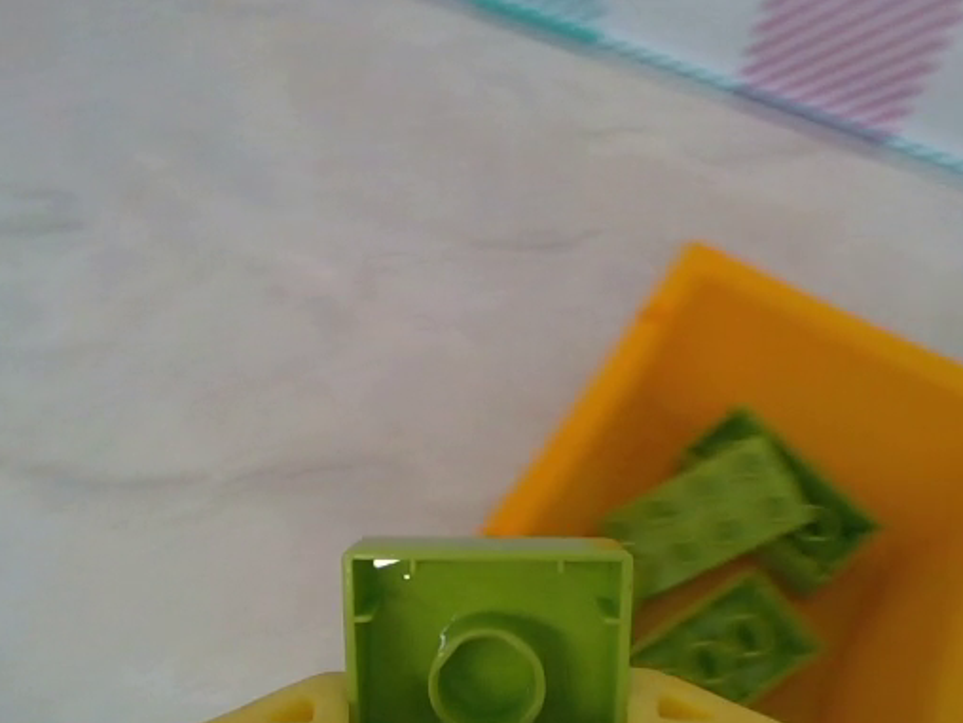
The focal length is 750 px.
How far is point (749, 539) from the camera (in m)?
0.24
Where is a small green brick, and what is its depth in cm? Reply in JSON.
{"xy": [742, 640], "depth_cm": 23.0}
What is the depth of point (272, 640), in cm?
25.4
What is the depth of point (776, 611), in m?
0.23
